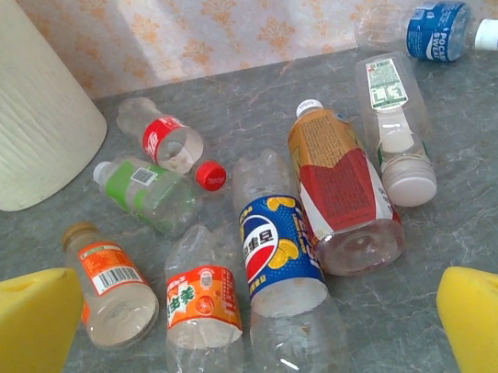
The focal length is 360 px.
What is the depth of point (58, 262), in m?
0.428
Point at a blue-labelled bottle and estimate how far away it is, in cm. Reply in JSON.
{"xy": [436, 30], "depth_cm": 38.1}
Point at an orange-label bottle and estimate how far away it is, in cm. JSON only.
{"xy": [200, 292], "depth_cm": 26.3}
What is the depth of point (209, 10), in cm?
54.3
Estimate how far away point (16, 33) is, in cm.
45.6
